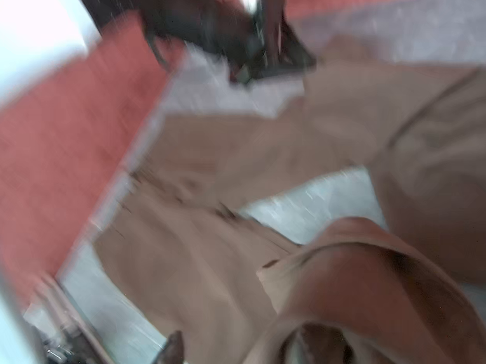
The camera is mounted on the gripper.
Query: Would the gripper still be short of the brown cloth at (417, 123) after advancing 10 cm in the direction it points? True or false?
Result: true
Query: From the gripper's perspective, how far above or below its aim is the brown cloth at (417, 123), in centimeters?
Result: 1.7 cm up
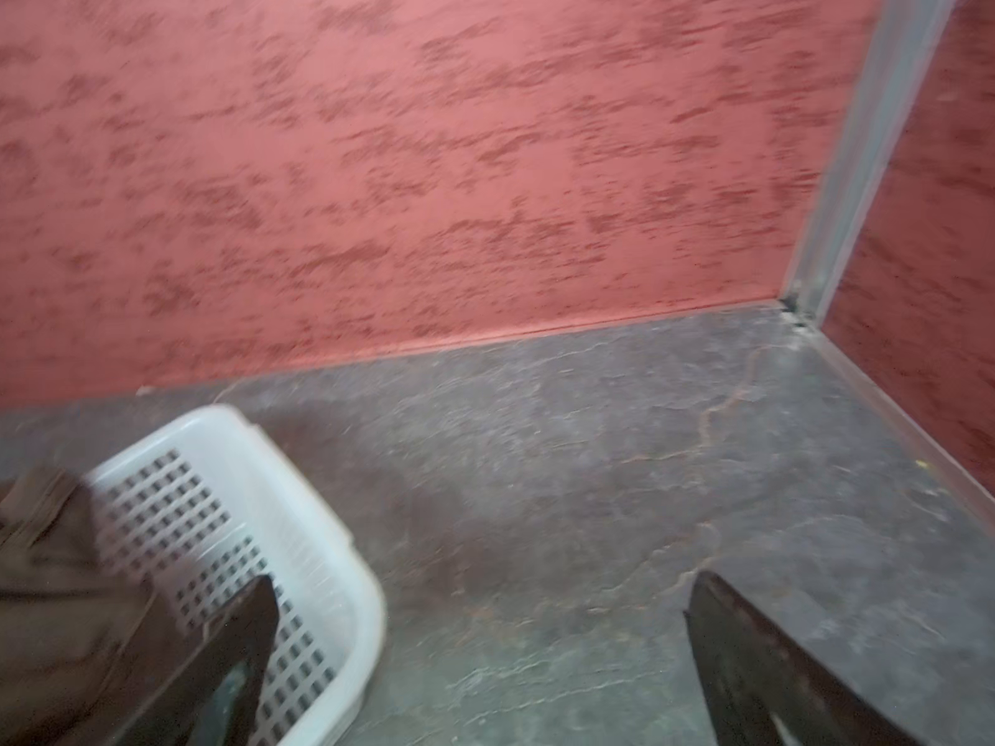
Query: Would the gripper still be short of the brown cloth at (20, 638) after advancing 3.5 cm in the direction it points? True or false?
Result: true
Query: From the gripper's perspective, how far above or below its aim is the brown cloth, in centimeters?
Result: 14.2 cm down
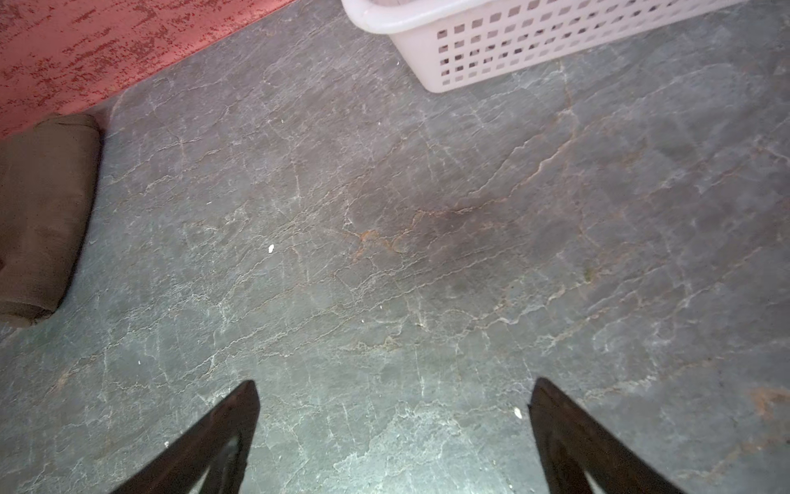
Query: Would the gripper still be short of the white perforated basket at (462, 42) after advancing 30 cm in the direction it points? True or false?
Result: false
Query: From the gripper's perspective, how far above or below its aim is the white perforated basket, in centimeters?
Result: 11.4 cm up
